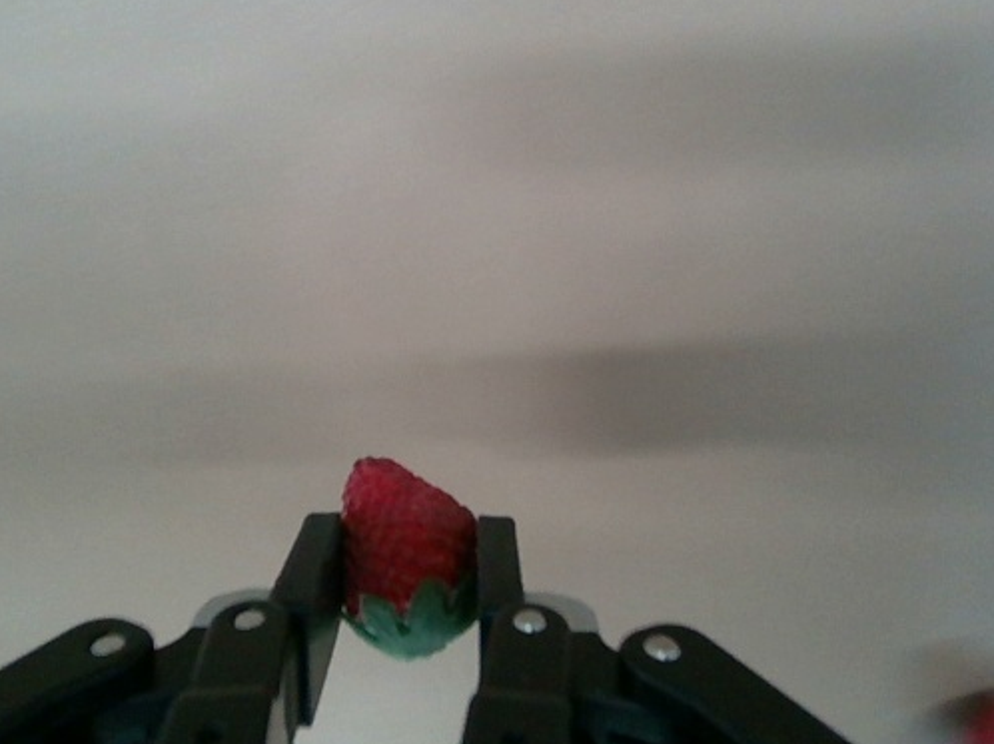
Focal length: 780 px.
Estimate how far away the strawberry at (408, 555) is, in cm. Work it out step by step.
Real size ≈ 3.6 cm
Edge pixels: (406, 657), (410, 471)
Apparent size = √((410 - 406)² + (657 - 471)²) = 186 px
Distance from the camera = focal length · real size / apparent size = 780 · 3.6 / 186 = 15.1 cm
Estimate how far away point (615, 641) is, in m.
0.281
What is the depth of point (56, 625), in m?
0.308
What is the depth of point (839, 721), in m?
0.281
